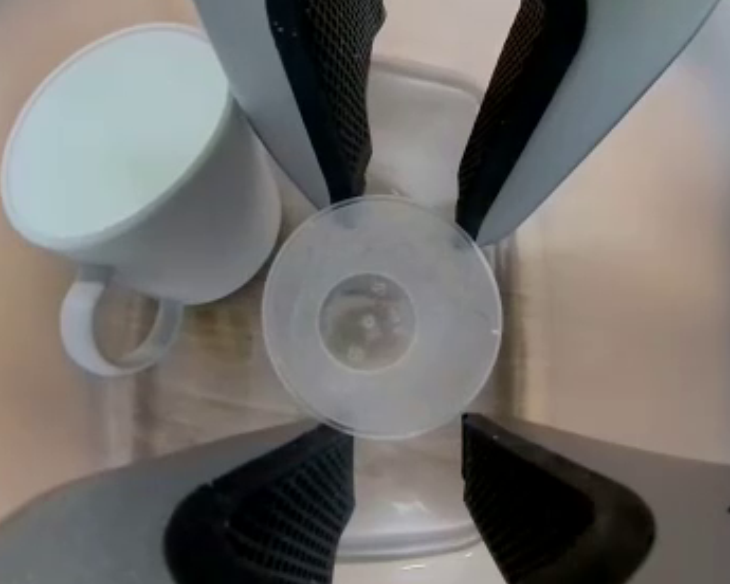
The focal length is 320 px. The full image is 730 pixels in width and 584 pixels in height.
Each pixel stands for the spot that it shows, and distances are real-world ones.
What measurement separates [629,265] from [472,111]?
0.18 m

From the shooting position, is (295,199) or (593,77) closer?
(593,77)

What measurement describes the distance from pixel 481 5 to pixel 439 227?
0.35 meters

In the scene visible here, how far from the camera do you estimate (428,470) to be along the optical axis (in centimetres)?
16.4

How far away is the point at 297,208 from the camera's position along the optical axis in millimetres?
191

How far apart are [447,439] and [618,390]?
0.14 m

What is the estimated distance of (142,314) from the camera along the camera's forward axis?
17.1 cm

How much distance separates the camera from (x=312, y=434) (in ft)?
0.23

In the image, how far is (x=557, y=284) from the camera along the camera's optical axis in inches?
7.80

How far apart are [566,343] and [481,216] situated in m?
0.15

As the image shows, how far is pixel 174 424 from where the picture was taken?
0.510 feet

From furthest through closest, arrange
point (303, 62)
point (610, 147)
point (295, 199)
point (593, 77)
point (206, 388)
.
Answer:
point (610, 147)
point (295, 199)
point (206, 388)
point (303, 62)
point (593, 77)

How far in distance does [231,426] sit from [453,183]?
201 millimetres

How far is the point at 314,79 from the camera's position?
0.267ft

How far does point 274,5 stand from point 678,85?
567 millimetres

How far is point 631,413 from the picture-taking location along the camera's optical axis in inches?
7.26

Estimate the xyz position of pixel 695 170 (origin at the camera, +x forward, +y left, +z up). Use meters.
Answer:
(0.243, -0.386, 0.138)

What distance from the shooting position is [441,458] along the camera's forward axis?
0.541ft

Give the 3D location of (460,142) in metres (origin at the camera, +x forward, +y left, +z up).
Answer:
(0.210, -0.068, 0.109)

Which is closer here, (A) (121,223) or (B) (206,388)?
(A) (121,223)

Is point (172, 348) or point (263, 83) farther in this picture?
point (172, 348)

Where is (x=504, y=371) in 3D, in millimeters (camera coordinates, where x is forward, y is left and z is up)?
(182, -84, -50)

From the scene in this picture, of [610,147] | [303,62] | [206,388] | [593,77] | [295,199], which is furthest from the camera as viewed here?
[610,147]
